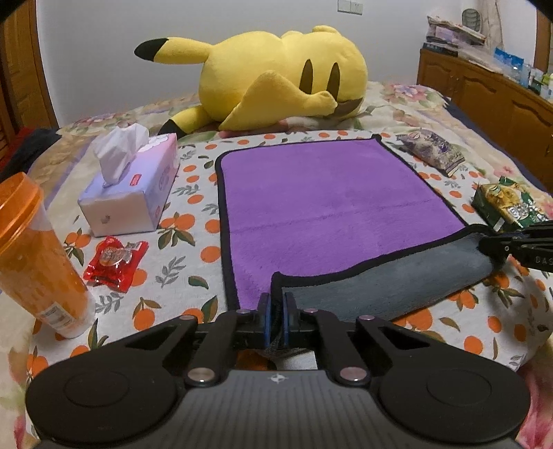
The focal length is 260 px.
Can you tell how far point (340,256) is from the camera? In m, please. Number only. 0.234
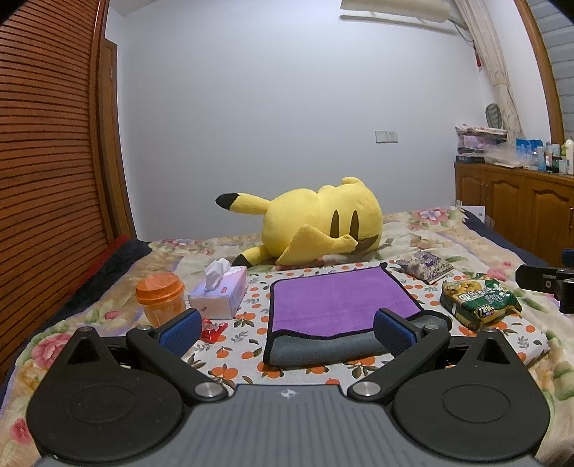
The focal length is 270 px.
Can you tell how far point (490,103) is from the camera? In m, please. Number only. 1.468
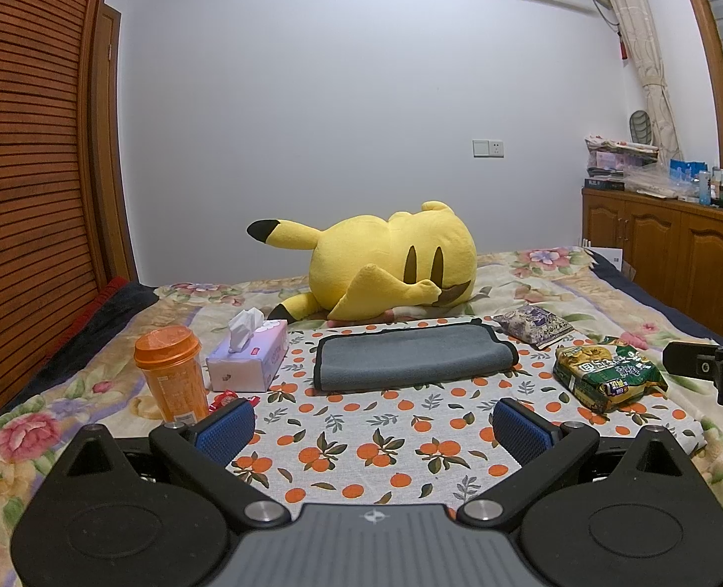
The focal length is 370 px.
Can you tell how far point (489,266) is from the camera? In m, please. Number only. 1.094
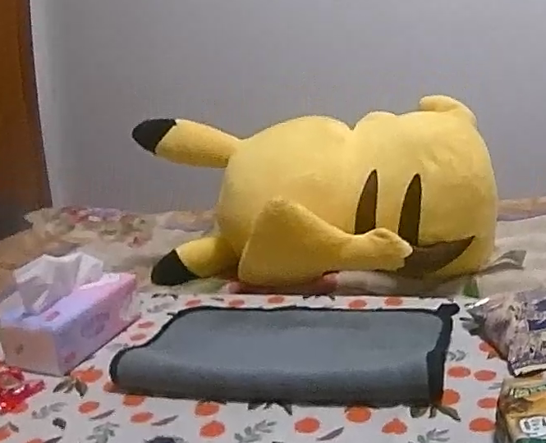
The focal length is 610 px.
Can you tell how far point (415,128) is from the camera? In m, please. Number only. 0.783
